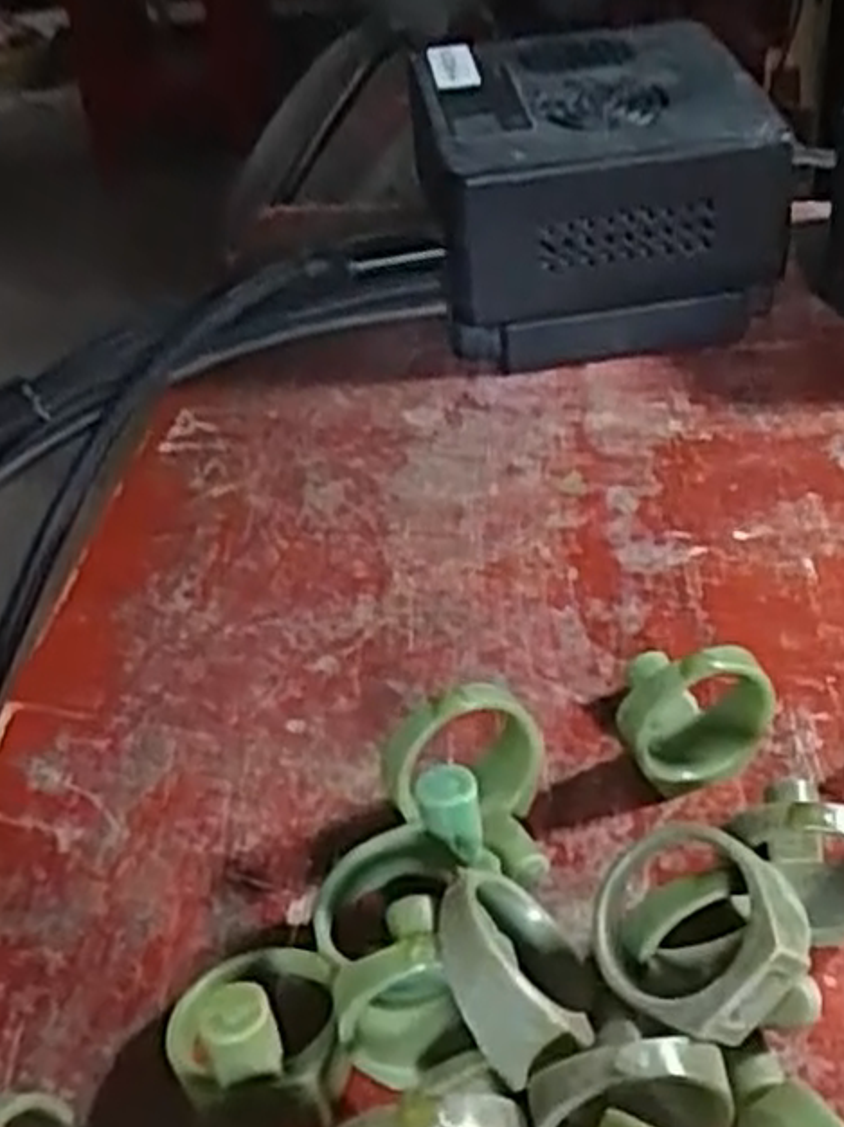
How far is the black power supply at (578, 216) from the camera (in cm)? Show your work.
Opposite edges: (419, 180), (793, 180)
Physical size ≈ 9.0 cm
Apparent size = 793 - 419 = 374 px
Focal length ≈ 1210 px
Distance = focal length * physical size / apparent size = 1210 * 9.0 / 374 = 29.1 cm
